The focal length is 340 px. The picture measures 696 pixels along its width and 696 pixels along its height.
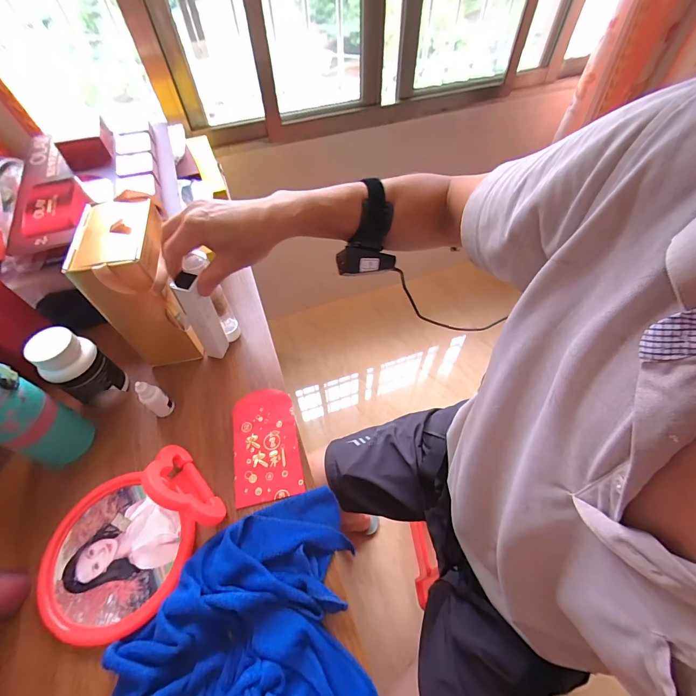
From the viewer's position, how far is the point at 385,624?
34.36 inches

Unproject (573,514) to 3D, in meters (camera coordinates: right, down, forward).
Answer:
(0.165, 0.122, 0.248)

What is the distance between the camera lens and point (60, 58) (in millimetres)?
1056

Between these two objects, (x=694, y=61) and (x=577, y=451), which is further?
(x=694, y=61)

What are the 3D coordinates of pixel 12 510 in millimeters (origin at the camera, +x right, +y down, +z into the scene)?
(-386, 187, 390)

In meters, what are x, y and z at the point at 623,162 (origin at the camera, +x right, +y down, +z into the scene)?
(0.162, -0.109, 0.200)

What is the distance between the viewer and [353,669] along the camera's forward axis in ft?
1.004

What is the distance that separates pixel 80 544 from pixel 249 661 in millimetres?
215

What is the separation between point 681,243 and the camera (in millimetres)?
158

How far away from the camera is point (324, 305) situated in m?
1.413

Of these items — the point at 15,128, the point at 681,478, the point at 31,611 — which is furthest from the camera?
the point at 15,128

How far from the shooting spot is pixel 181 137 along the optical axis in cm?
63.8

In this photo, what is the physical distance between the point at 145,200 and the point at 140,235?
0.205 ft

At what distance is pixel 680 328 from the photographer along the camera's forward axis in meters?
0.163

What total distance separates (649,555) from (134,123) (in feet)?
5.273

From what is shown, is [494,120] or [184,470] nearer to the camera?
[184,470]

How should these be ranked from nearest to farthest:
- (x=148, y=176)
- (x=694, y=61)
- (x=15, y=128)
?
(x=148, y=176), (x=15, y=128), (x=694, y=61)

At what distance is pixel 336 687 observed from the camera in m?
0.295

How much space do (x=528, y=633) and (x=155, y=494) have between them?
1.453ft

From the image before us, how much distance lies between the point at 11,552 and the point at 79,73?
55.69 inches

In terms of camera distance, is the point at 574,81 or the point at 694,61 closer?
the point at 694,61

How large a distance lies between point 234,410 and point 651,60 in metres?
1.426

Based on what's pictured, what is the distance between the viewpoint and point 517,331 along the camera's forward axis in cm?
28.4
